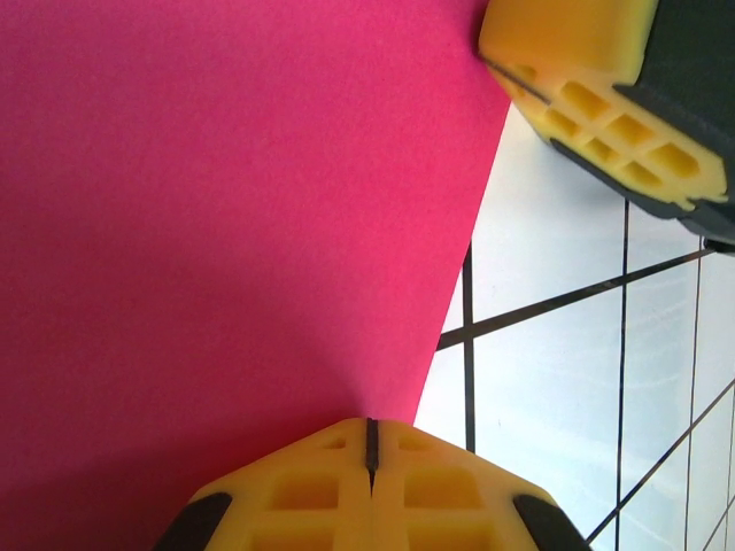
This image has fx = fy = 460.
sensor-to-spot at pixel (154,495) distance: 7 centimetres
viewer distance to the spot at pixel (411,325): 10 centimetres
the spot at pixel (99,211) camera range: 6 centimetres
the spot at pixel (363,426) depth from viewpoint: 9 centimetres
